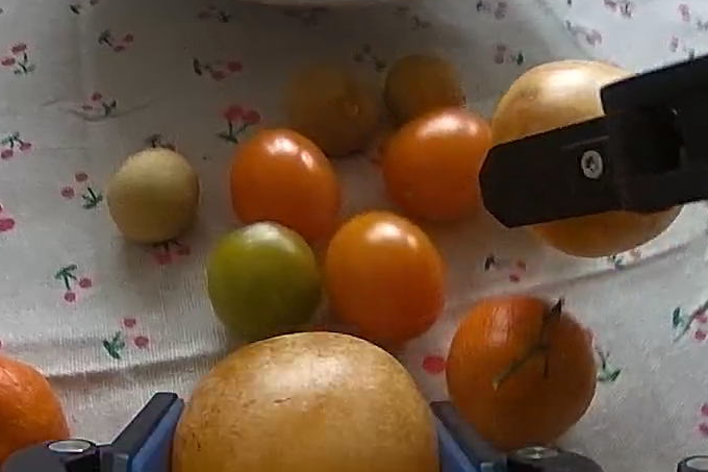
**If a tape measure were stretched from the small tan round fruit near column 153, row 195 to the round golden-brown fruit near column 306, row 461, which way would it unroll in the image, left or right?**
right

**Considering only the green-tinged tomato near column 263, row 277 and the round golden-brown fruit near column 306, row 461, is the round golden-brown fruit near column 306, row 461 in the background or the foreground?**
the foreground

**If the aim is to nudge the small tan round fruit near column 153, row 195 so it ends up nearer the green-tinged tomato near column 263, row 277, should the gripper contact the small tan round fruit near column 153, row 195 on its right or left side from the camera's perspective?**
left

